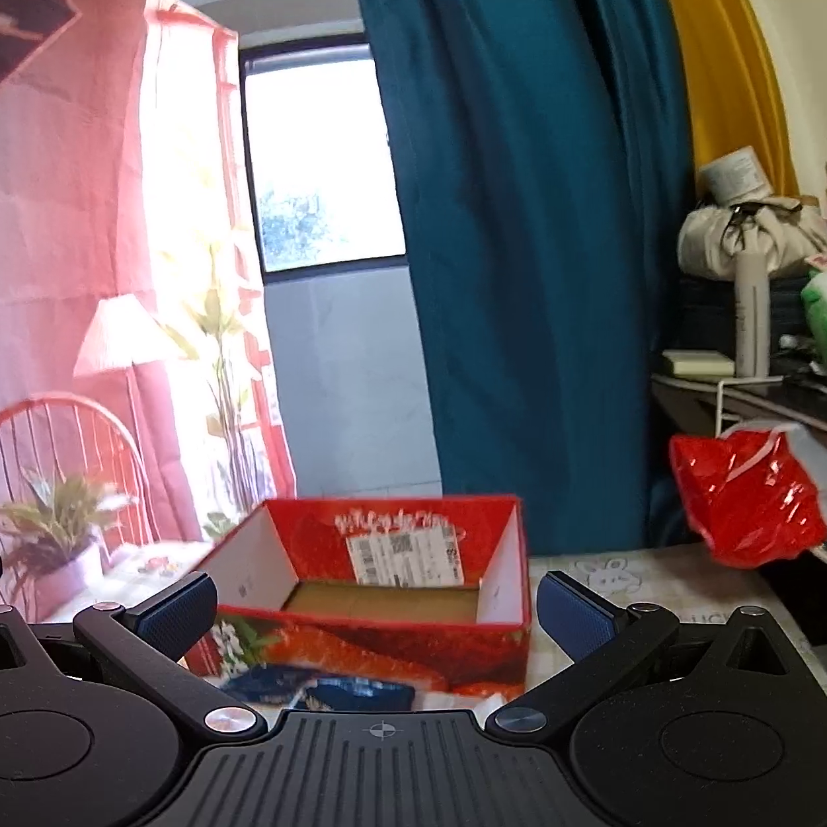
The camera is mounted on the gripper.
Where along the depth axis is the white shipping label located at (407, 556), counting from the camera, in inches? approx. 22.1in
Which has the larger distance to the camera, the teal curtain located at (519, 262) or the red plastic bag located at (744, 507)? the teal curtain
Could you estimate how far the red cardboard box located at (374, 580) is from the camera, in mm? approx. 582mm
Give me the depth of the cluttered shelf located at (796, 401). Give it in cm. approx. 36.1cm
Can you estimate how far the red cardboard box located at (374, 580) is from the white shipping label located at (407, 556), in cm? approx. 5.4cm
